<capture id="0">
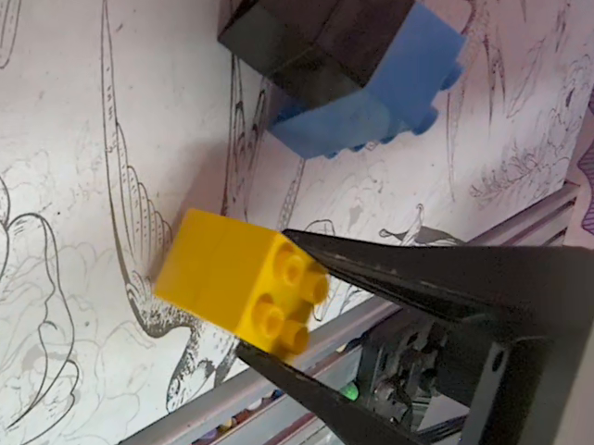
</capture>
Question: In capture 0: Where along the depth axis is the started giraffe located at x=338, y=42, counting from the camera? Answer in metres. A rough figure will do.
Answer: 0.19 metres.

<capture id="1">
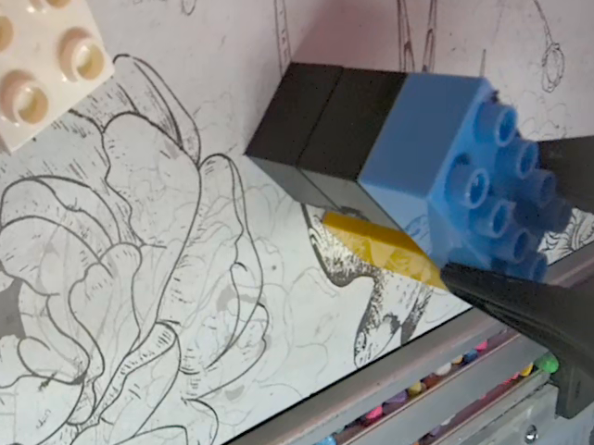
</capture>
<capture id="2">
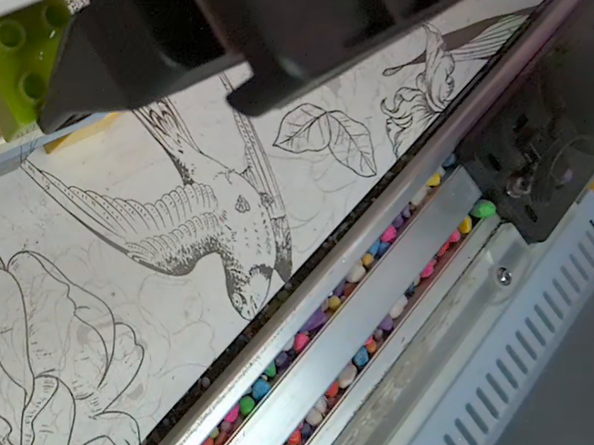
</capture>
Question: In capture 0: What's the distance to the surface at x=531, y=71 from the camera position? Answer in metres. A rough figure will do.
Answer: 0.50 metres.

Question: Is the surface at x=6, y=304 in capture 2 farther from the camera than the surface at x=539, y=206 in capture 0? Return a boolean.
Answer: False

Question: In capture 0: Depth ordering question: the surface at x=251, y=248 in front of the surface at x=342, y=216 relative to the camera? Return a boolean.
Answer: True

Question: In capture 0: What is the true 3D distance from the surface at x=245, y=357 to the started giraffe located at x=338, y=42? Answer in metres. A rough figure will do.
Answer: 0.10 metres.

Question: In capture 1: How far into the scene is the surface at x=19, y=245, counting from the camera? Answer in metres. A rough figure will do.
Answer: 0.15 metres.

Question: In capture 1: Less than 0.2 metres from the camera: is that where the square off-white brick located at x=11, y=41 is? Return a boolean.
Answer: True

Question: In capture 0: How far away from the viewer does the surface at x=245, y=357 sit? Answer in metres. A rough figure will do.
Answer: 0.22 metres.

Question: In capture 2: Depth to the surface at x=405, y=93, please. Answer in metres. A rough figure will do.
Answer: 0.41 metres.

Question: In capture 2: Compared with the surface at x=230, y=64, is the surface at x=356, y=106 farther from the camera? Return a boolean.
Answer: True

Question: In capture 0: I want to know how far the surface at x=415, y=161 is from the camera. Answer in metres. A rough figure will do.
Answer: 0.38 metres.

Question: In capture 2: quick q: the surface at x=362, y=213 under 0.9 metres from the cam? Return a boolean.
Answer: True

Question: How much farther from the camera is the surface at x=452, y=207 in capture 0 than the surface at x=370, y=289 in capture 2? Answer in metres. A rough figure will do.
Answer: 0.08 metres.

